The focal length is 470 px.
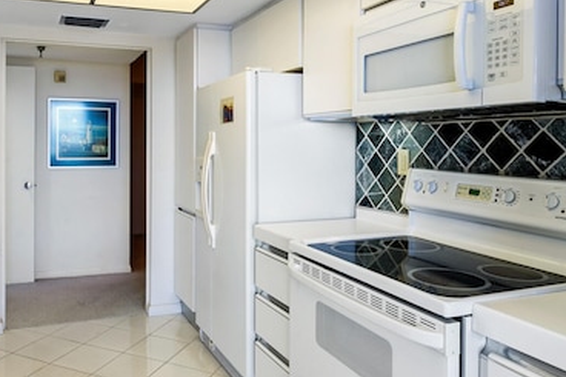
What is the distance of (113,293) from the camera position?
158 inches

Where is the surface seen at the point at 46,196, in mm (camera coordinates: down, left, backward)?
(79, 2270, -4264)

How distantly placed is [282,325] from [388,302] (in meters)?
0.82

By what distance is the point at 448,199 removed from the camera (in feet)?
6.47

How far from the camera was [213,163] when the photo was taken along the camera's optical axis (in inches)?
105

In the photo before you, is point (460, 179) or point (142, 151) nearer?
point (460, 179)

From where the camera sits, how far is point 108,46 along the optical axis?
10.9 feet

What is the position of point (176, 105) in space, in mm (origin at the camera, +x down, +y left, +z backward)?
(-638, 824, -3531)

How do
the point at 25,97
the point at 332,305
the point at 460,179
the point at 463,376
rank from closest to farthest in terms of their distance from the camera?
the point at 463,376 < the point at 332,305 < the point at 460,179 < the point at 25,97

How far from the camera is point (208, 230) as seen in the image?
2688 millimetres

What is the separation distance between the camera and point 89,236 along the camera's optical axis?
14.7ft

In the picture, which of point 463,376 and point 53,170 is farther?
point 53,170

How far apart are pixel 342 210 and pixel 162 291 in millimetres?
1744

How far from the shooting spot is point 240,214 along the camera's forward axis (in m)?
2.39

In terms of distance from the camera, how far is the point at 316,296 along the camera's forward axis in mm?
1755

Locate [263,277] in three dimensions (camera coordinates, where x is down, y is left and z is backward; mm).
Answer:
(417, 102, -2277)

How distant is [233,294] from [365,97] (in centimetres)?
125

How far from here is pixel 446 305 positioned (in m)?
1.24

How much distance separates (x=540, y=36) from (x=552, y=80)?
4.8 inches

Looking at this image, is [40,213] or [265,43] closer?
[265,43]

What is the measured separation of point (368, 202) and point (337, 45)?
821 millimetres

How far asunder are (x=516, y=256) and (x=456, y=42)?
0.75 meters

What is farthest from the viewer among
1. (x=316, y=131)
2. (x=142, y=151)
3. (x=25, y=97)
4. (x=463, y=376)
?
(x=142, y=151)
